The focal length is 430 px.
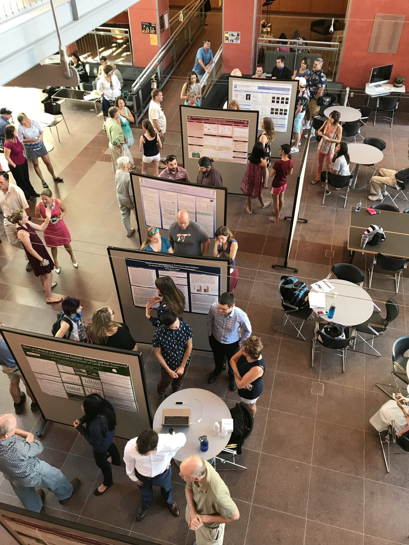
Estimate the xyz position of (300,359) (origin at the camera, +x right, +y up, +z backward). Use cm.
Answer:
(122, -110, -544)

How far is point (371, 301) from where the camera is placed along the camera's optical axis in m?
5.37

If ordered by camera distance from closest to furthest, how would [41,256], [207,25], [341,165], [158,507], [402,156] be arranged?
[158,507], [41,256], [341,165], [402,156], [207,25]

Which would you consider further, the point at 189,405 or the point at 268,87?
the point at 268,87

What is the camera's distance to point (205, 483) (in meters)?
3.08

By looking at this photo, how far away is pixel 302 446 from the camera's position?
15.1ft

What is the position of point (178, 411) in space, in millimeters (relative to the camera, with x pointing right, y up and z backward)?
(-251, -1328, -4102)

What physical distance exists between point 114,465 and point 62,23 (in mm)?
4260

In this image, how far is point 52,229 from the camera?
609 cm

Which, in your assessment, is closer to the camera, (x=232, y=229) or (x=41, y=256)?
(x=41, y=256)

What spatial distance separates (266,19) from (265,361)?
13.9 m

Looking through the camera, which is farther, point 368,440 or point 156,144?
point 156,144

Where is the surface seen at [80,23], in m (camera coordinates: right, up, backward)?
(-1.15, 2.32, -3.99)

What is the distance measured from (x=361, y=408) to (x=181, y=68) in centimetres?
1126

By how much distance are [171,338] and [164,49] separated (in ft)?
33.2

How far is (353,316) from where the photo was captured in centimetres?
520

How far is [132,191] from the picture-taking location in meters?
6.00

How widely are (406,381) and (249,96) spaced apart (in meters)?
5.92

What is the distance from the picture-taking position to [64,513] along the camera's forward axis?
4.11 meters

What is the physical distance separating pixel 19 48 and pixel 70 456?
387 centimetres

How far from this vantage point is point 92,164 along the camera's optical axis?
30.1 ft

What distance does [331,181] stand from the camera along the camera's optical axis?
7559 mm

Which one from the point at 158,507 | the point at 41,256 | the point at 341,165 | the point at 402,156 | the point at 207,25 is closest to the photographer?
the point at 158,507
